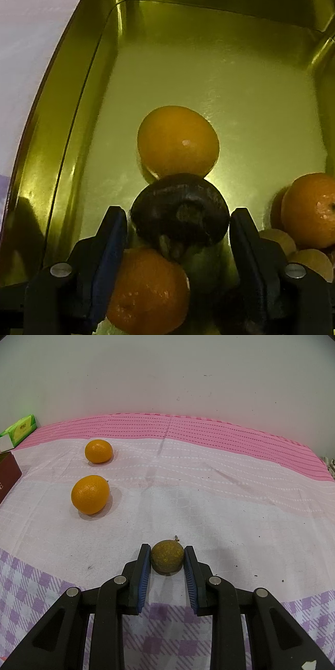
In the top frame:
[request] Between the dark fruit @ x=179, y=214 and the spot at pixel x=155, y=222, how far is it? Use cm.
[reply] 1.0 cm.
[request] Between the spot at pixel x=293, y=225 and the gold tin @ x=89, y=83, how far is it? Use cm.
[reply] 13.7 cm.
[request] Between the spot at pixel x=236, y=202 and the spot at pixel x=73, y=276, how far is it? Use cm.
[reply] 9.8 cm.
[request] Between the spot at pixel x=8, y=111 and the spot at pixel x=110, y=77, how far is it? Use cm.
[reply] 6.9 cm.
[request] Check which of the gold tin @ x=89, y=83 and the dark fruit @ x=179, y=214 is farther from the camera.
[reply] The gold tin.
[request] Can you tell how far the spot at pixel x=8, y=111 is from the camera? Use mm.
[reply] 161 mm.
